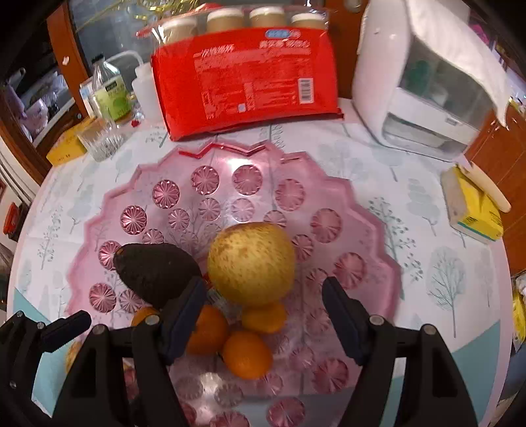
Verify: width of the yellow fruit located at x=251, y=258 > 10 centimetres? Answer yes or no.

no

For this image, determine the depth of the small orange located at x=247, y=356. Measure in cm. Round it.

12 centimetres

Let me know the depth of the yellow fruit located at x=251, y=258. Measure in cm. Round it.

12 centimetres

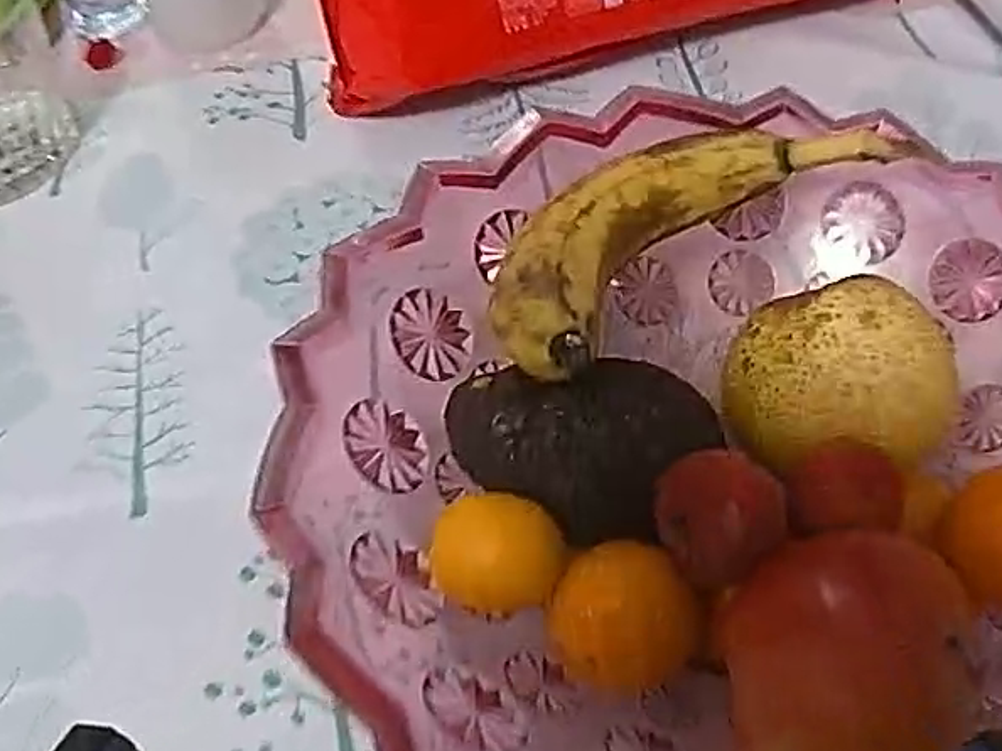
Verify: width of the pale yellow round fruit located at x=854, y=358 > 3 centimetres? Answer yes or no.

yes

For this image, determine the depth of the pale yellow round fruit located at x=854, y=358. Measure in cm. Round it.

27 centimetres

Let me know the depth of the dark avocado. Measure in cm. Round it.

28 centimetres

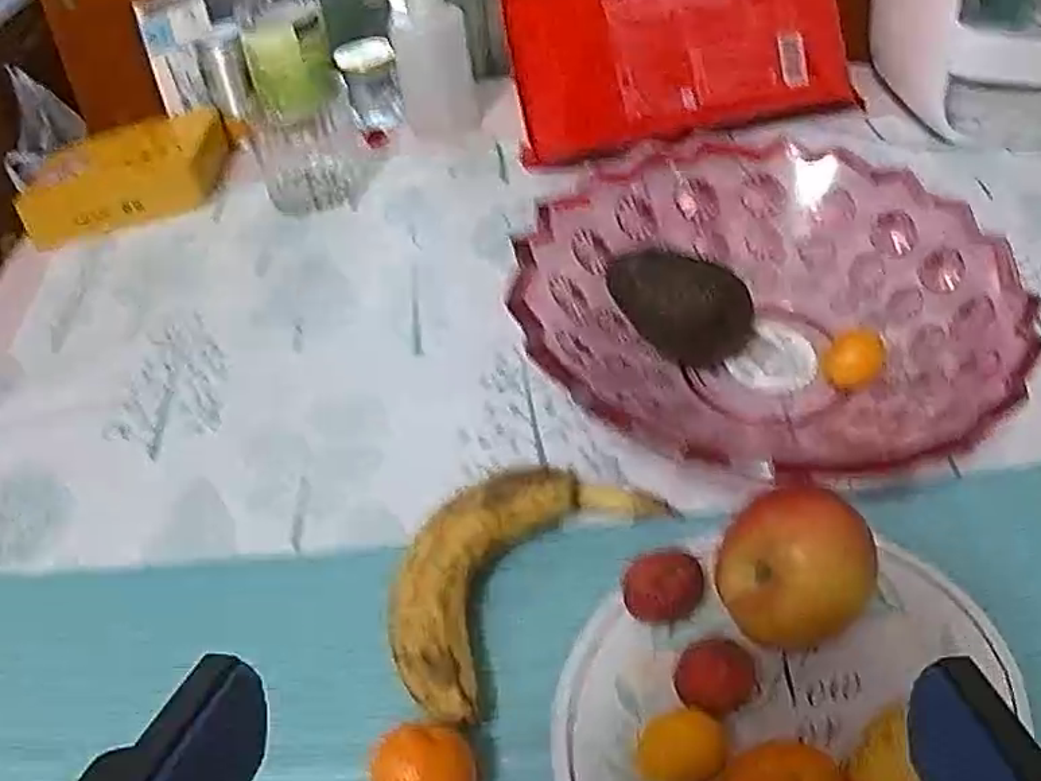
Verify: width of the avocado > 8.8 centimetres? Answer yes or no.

no

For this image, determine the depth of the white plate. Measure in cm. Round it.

32 centimetres

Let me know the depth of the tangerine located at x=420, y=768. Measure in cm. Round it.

28 centimetres

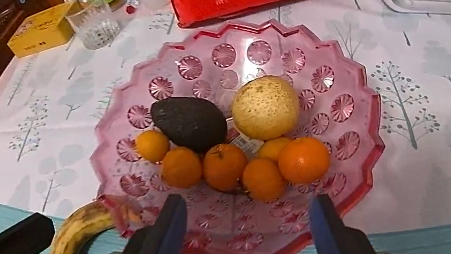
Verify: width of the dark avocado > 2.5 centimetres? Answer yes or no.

yes

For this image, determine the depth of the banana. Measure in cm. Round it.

28 centimetres

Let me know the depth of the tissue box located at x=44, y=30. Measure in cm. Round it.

51 centimetres

